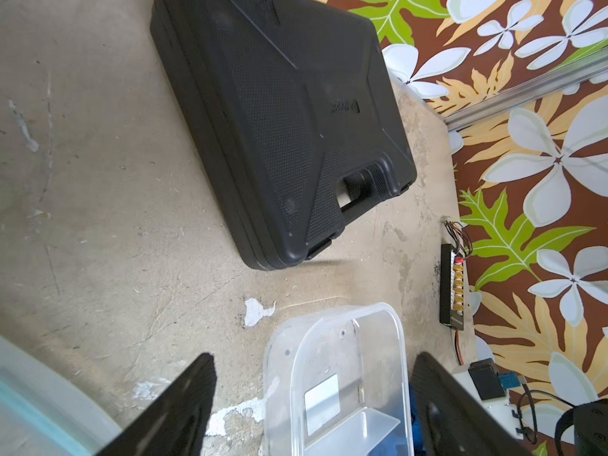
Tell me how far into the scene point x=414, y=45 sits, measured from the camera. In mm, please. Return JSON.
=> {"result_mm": 430}
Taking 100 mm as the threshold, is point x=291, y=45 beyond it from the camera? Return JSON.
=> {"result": true}
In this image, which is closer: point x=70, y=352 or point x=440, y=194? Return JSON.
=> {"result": "point x=70, y=352"}
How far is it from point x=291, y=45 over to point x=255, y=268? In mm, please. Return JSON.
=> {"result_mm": 160}
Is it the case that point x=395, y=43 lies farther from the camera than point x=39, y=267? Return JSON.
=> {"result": true}
